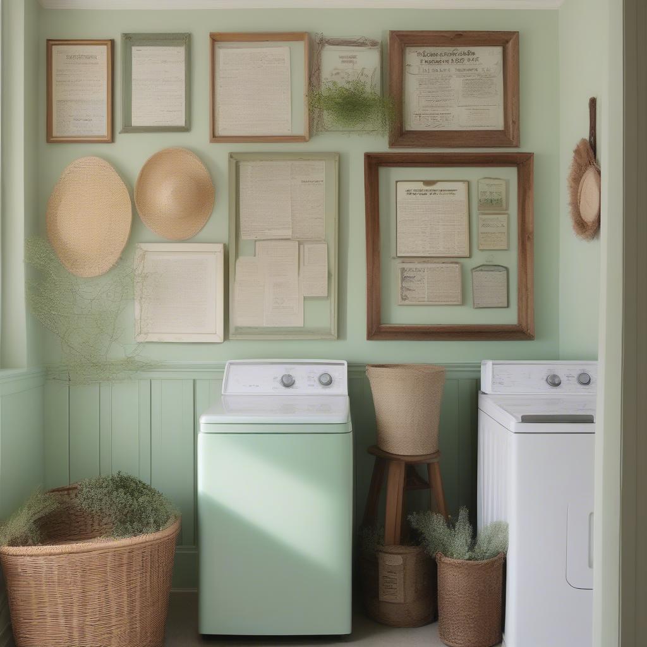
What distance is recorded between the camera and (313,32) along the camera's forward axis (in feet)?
9.38

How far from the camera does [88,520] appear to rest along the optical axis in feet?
8.49

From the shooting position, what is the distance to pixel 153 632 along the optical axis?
2250 mm

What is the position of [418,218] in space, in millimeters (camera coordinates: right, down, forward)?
(424, -466, 2869)

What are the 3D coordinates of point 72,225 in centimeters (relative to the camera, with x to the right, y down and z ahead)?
(-110, -43, 282)

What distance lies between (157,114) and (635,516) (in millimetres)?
2474

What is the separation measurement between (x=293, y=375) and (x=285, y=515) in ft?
2.16

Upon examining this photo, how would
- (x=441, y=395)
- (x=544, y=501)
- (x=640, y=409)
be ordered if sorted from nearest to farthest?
(x=640, y=409)
(x=544, y=501)
(x=441, y=395)

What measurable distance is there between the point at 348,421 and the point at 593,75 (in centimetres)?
167

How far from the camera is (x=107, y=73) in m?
2.84

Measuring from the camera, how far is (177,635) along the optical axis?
97.0 inches

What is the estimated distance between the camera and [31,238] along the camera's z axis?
275 centimetres

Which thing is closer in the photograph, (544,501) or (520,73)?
(544,501)

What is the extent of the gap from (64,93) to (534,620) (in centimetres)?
280

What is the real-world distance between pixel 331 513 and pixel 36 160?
199 centimetres

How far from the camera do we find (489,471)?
8.19 ft

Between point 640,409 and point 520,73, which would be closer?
point 640,409

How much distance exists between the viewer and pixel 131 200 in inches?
112

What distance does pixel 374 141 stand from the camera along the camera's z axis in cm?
287

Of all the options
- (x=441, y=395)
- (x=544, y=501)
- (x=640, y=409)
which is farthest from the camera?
(x=441, y=395)

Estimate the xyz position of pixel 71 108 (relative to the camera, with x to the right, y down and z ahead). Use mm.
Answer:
(-1113, -951, 2846)

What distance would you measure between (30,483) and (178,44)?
1998 millimetres

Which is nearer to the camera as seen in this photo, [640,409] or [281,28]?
[640,409]
